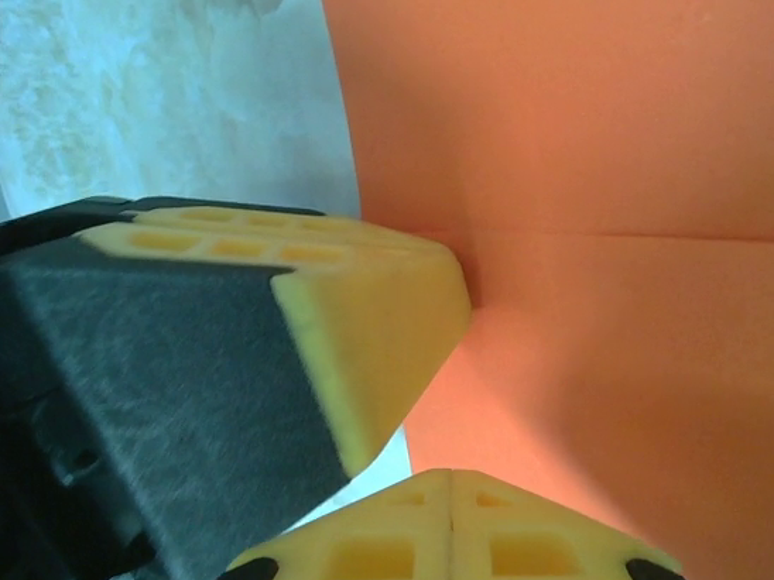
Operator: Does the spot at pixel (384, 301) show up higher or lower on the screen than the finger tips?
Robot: Higher
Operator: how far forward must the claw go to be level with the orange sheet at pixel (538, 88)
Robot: About 2.6 centimetres
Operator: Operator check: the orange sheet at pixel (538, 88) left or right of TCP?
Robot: Right
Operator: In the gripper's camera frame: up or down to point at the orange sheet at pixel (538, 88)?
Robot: Up
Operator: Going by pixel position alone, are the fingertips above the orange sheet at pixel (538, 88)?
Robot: No
